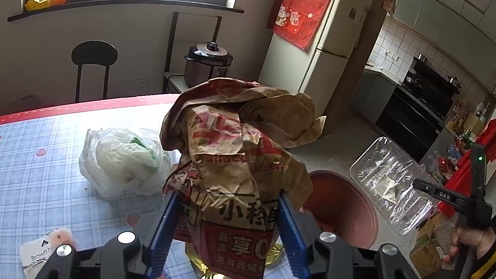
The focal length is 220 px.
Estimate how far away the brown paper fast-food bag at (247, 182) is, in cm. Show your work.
Actual span ~ 8.2 cm
Edge pixels: (174, 169), (309, 194)
Span in pixels = sqrt((309 - 174)**2 + (194 - 169)**2) = 137 px
Distance from the camera = focal length * actual span / span in pixels = 220 * 8.2 / 137 = 13.2 cm
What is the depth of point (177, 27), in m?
1.30
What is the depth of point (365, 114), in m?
2.83
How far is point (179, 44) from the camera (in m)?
1.39
